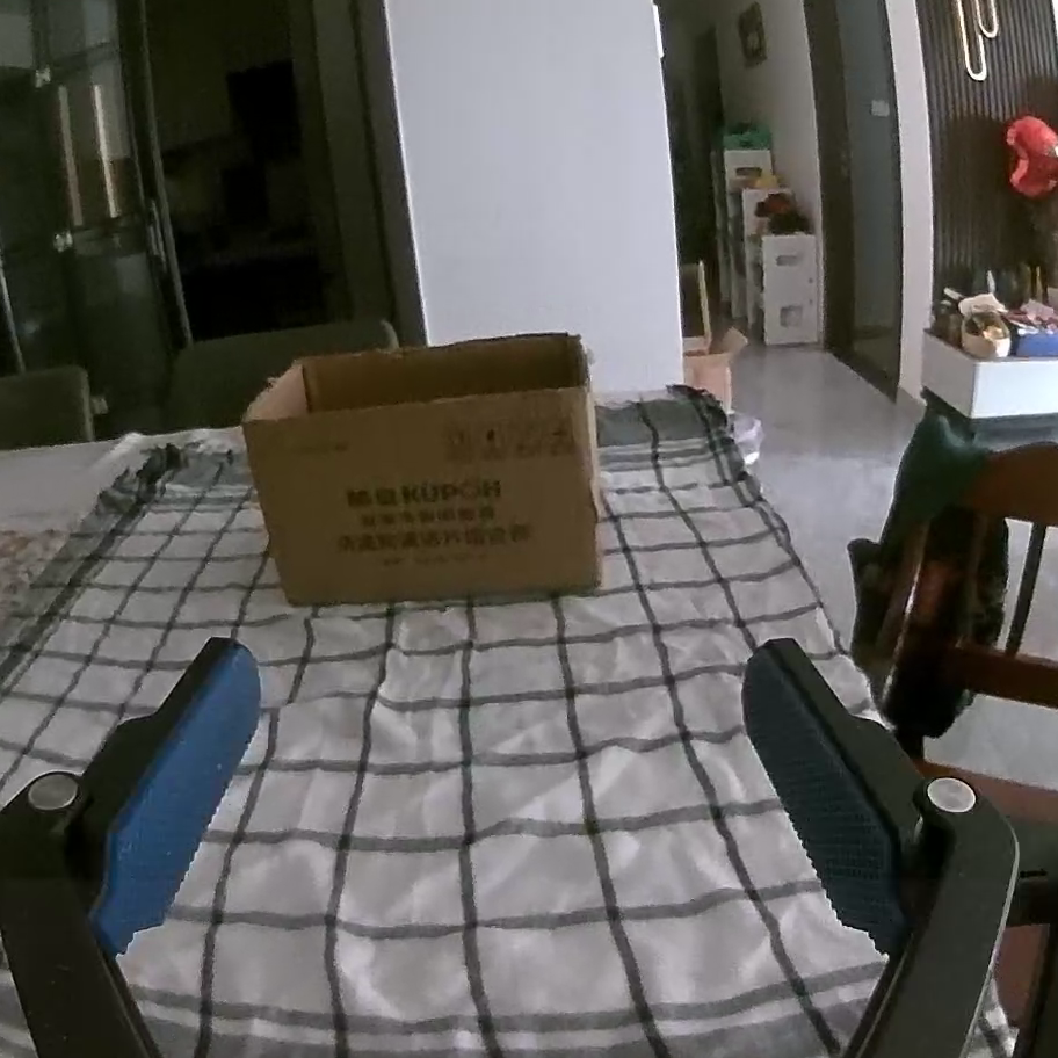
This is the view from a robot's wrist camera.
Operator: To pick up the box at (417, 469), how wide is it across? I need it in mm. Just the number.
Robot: 228
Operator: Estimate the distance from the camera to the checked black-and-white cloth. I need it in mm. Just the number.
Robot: 273
